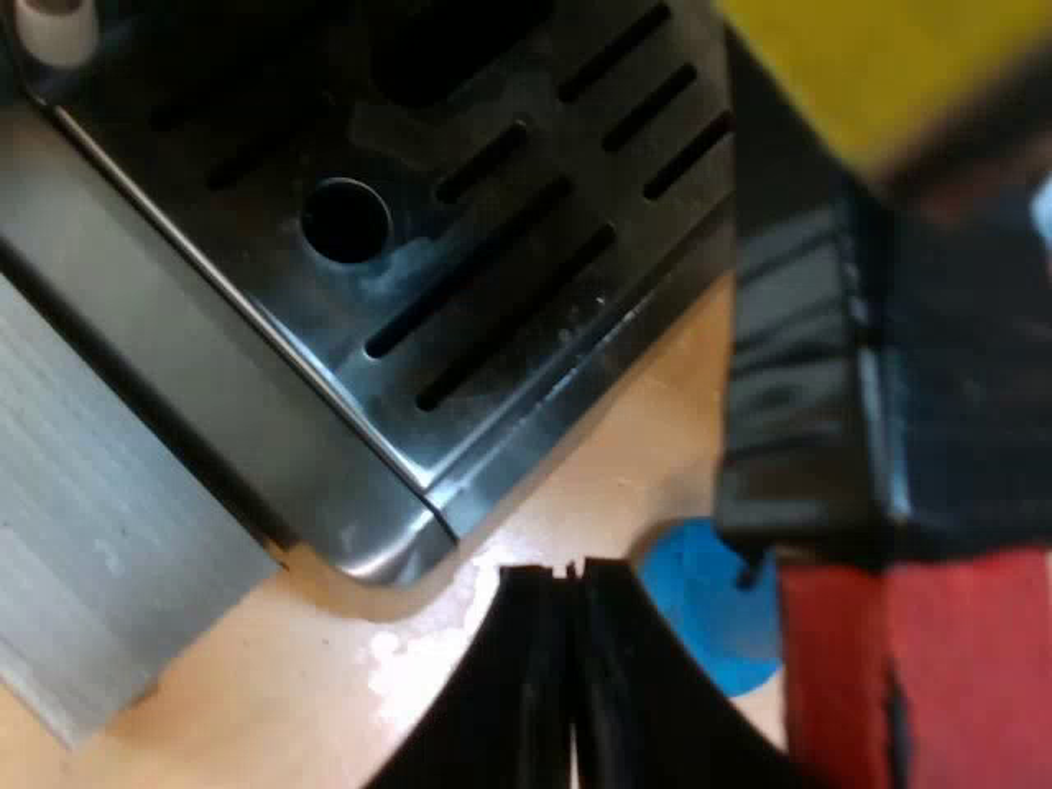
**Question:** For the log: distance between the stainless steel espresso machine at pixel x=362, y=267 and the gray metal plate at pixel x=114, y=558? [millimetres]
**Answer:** 78

